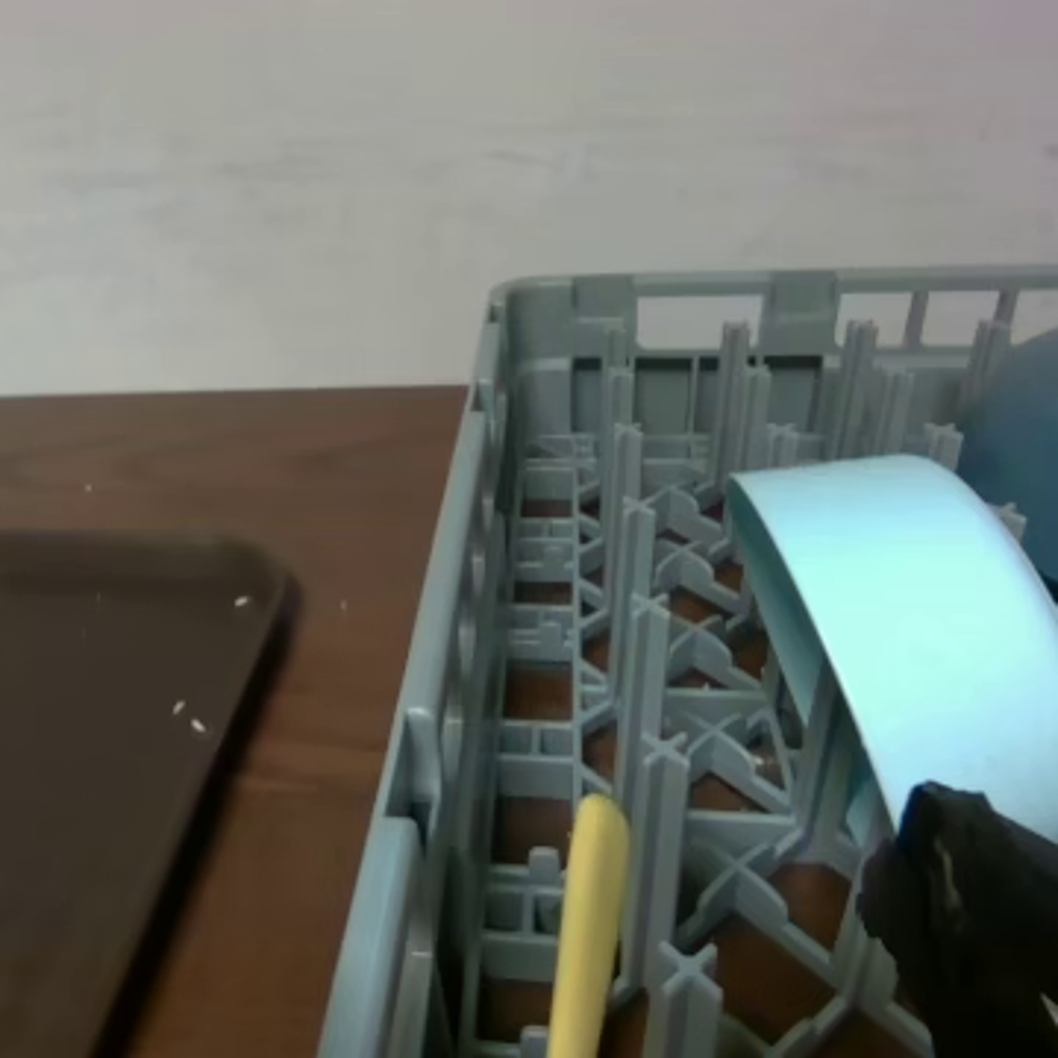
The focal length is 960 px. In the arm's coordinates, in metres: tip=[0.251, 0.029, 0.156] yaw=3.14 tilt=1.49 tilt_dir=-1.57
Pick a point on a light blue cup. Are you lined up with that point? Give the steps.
Light blue cup: pixel (930, 636)
Going straight down, the gripper lands: below the image
Offset right in the image ≈ 0.102 m
Offset up in the image ≈ 0.090 m
Image right, in the arm's axes = (cos(yaw), sin(yaw)) = (cos(3.14), sin(3.14)) = (-1.000, 0.002)
Image up, in the arm's axes = (-sin(yaw), cos(yaw)) = (-0.002, -1.000)
Move = offset right × image right + offset up × image up = 0.102 × (-1.000, 0.002) + 0.090 × (-0.002, -1.000) = (-0.102, -0.090) m
Target = tip + move = (0.251, 0.029) + (-0.102, -0.090) = (0.149, -0.061) m
Distance to move = √((-0.102)² + (-0.090)²) = 0.136 m
Lined up (within 0.02 m)? 0.136 ≥ 0.02, so no
